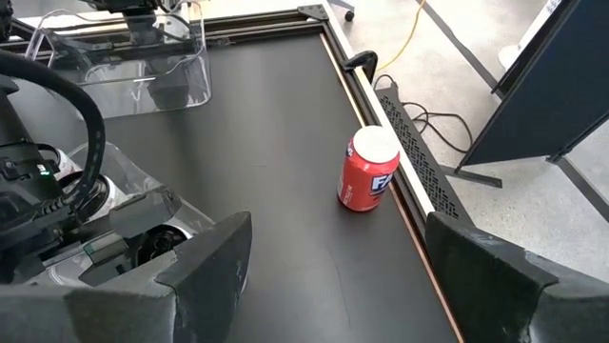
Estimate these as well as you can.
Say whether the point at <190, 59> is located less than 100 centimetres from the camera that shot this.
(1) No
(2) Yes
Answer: (2) Yes
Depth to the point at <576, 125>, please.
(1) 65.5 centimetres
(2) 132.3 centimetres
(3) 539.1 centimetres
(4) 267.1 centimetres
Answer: (2) 132.3 centimetres
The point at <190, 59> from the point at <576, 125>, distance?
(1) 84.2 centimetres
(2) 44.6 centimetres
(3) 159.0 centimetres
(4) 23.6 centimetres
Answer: (3) 159.0 centimetres
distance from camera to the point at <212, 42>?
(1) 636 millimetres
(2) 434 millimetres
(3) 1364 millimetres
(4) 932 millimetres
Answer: (1) 636 millimetres
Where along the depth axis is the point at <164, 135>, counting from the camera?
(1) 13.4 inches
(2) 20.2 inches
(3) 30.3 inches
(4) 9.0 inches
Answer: (2) 20.2 inches
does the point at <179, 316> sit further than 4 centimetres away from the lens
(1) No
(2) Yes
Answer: (2) Yes
